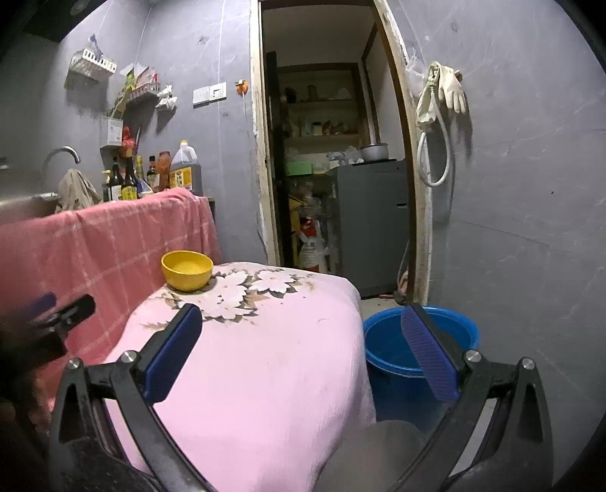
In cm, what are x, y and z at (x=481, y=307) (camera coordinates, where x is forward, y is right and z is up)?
(67.0, 71.1, -25.9)

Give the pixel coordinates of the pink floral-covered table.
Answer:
(265, 360)

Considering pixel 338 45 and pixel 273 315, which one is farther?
pixel 338 45

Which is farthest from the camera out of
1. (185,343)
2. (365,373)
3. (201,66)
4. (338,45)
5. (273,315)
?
(338,45)

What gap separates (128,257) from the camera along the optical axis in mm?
421

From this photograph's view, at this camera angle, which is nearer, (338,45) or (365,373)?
(365,373)

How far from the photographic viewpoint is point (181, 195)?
2.273 ft

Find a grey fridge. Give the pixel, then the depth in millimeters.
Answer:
(367, 223), 1330 millimeters

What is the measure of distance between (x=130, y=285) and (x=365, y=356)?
1.692 feet

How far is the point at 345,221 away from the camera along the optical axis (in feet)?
4.352

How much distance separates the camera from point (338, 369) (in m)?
0.287

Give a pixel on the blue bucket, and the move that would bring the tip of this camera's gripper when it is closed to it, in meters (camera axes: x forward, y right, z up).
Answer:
(386, 341), offset (0.399, 0.226, -0.222)

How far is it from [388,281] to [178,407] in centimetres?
140.8

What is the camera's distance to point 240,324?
399mm

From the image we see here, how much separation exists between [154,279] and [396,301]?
4.333ft

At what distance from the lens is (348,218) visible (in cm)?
132.3

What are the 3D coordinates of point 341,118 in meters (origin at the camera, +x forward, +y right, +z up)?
(2.049, 0.422, 1.206)

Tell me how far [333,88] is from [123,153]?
1997mm

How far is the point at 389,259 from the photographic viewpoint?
1.370 m

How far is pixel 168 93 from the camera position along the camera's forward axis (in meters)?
0.838
